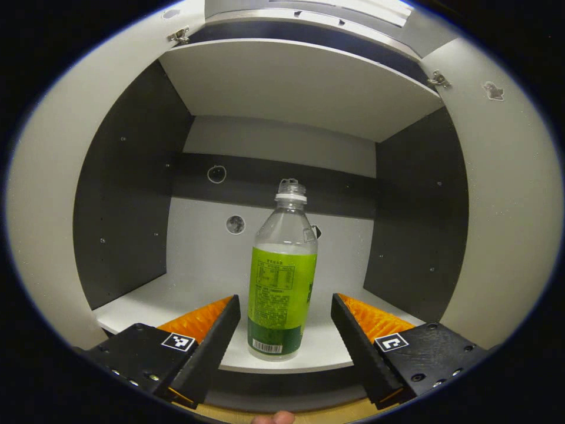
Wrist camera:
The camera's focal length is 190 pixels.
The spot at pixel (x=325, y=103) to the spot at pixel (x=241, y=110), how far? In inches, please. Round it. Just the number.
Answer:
7
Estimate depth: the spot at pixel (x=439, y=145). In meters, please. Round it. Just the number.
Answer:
0.21
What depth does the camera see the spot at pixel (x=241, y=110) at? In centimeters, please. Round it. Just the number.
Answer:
35
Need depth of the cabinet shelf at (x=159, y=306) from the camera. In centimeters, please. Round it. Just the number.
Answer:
21
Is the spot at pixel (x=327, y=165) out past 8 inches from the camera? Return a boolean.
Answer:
True
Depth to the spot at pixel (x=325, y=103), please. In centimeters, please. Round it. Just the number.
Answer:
30
